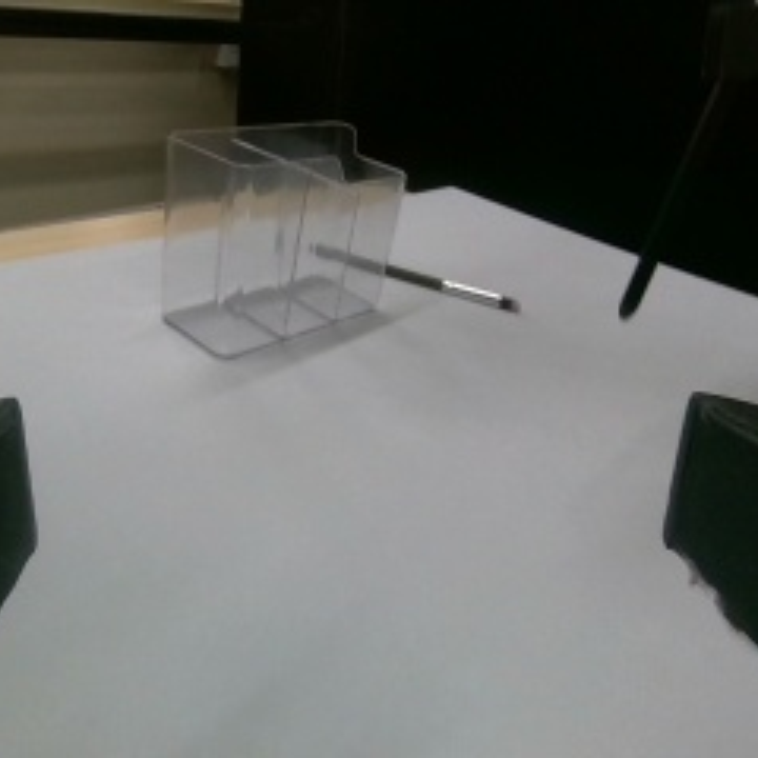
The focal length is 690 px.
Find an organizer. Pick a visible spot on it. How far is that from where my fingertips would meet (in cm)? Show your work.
Where the fingertips would meet: pixel (340, 425), depth: about 11.4 cm
Organizer: pixel (282, 203), depth: about 32.4 cm
Forward = object depth - fingertip depth = 32.4 - 11.4 = 21.0 cm
Right of the fingertips: about -0.9 cm
Down from the fingertips: about -9.1 cm
Straight-line distance = sqrt(forward^2 + right^2 + down^2) = sqrt(21.0^2 + (-0.9)^2 + (-9.1)^2) = 22.9 cm
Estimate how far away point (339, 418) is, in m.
0.320
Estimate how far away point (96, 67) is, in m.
1.502
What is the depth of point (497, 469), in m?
0.302
